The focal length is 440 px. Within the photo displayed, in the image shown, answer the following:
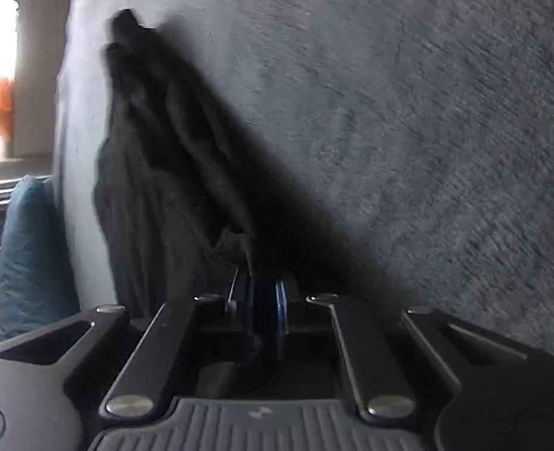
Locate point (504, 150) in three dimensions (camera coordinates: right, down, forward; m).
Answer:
(0.047, -0.015, 0.081)

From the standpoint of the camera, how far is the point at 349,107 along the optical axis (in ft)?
0.394

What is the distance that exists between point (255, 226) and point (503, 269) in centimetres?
8.2

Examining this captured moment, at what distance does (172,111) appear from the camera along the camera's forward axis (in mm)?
202

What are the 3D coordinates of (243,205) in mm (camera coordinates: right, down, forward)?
(-12, -7, 151)

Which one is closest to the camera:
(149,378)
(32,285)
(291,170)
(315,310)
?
(149,378)

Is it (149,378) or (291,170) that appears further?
(291,170)

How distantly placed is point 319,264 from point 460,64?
0.250ft

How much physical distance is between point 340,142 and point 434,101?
0.036 meters

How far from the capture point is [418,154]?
0.101m

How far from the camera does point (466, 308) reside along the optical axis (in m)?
0.095

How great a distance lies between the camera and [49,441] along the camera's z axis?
50mm

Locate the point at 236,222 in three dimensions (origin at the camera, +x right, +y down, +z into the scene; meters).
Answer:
(-0.014, -0.001, 0.153)

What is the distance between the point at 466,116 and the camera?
88 millimetres

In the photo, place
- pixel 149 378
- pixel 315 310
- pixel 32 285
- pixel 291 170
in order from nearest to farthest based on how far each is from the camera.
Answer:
1. pixel 149 378
2. pixel 315 310
3. pixel 291 170
4. pixel 32 285

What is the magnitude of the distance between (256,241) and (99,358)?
0.075 m

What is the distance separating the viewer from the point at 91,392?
0.226ft

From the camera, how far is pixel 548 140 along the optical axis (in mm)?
72

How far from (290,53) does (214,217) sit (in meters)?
0.067

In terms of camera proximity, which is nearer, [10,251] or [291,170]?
[291,170]

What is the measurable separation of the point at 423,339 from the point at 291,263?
0.236 feet

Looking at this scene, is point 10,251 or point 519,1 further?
point 10,251

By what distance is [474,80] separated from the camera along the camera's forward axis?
0.084 meters
